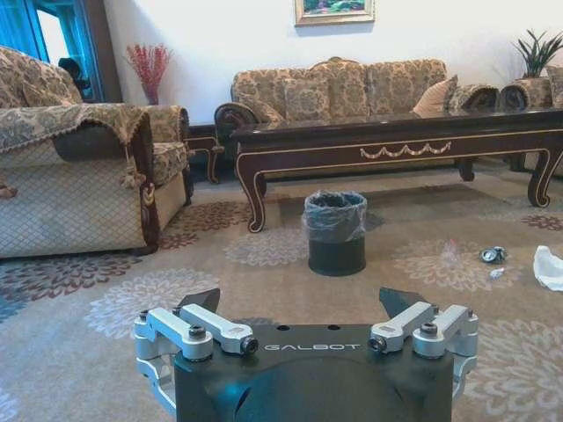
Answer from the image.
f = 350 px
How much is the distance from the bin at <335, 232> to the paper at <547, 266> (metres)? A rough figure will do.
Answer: 0.7 m
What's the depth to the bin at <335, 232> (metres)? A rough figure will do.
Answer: 1.2 m
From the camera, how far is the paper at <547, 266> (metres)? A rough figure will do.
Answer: 1.2 m
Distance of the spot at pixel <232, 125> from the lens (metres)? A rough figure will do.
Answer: 2.7 m
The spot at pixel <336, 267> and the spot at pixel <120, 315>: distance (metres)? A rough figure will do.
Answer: 0.8 m
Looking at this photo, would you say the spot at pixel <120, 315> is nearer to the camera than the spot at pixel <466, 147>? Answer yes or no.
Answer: yes
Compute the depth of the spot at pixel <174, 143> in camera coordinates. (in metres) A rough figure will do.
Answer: 2.1 m
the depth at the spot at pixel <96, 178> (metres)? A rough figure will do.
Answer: 1.4 m
